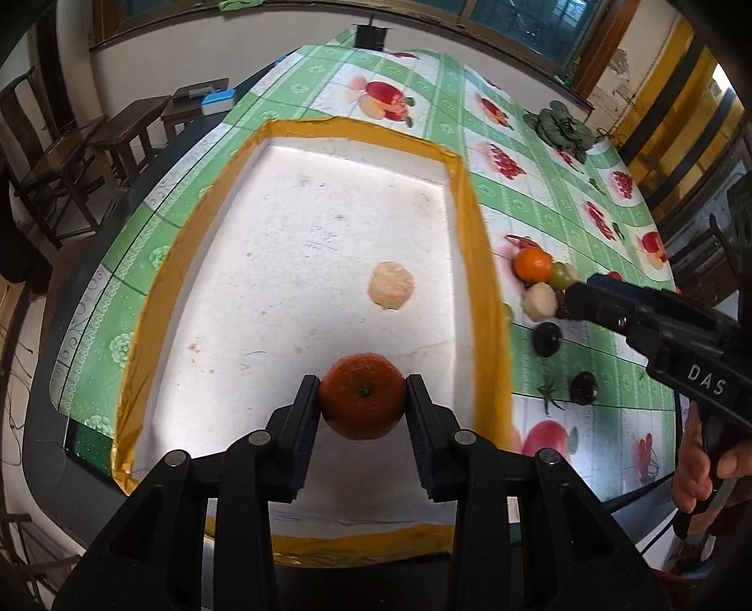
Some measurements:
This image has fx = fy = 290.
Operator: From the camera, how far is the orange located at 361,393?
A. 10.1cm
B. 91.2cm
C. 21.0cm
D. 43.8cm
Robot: A. 10.1cm
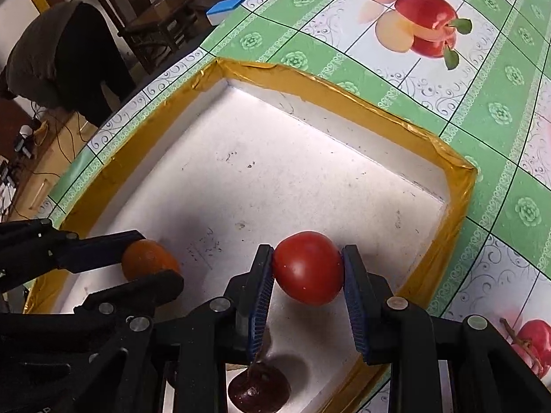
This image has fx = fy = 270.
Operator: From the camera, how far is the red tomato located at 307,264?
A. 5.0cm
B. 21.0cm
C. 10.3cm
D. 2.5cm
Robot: C. 10.3cm
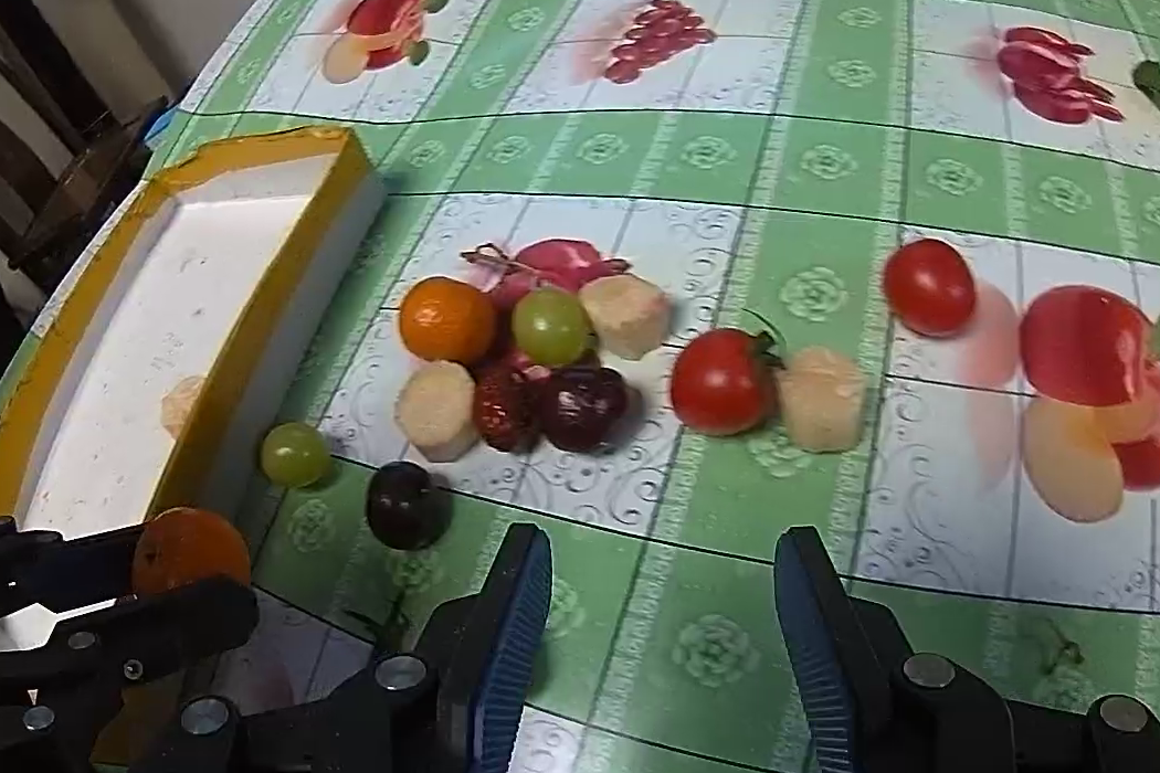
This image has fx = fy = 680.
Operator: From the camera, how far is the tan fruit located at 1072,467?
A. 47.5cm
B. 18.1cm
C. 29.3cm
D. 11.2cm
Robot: B. 18.1cm
